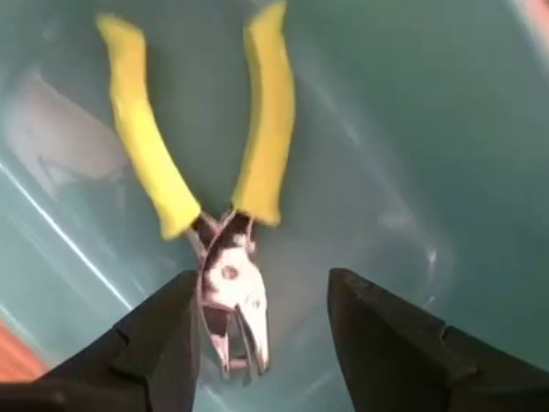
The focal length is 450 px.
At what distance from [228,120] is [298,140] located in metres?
0.028

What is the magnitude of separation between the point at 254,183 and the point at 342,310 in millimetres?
67

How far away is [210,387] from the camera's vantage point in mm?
179

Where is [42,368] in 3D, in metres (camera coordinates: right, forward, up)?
(-0.089, 0.164, -0.062)

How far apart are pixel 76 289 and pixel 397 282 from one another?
127 mm

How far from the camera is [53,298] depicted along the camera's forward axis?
0.163 meters

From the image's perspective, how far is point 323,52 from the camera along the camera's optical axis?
0.173 metres

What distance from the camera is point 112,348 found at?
0.065 m

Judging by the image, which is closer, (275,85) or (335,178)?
(275,85)

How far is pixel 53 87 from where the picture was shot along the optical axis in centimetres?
15.5

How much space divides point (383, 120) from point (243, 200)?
0.213 feet

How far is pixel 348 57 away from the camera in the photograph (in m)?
0.173

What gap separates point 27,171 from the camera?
0.156 m

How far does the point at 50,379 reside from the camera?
5.6cm

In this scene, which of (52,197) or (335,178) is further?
(335,178)

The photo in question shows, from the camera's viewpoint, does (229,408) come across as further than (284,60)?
Yes

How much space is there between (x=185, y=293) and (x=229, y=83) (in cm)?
10.2

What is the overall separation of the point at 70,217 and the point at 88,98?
0.044 metres

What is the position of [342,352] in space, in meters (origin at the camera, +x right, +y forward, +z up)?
(0.014, 0.097, -0.031)

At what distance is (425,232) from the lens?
0.624ft

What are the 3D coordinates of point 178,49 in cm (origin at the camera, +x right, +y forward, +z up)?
(-3.5, 16.3, 5.7)
